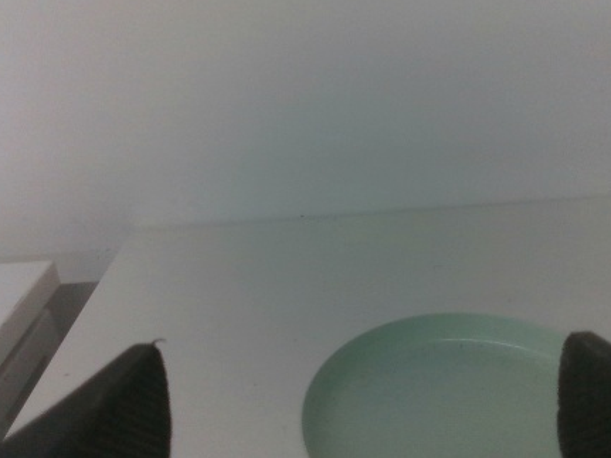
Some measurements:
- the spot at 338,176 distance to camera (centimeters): 64
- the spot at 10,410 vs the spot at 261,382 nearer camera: spot at 261,382
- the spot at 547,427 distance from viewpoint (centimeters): 36
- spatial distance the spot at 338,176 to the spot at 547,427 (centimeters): 34
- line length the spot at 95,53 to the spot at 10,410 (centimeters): 31
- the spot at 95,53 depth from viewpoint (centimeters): 59
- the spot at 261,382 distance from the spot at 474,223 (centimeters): 29
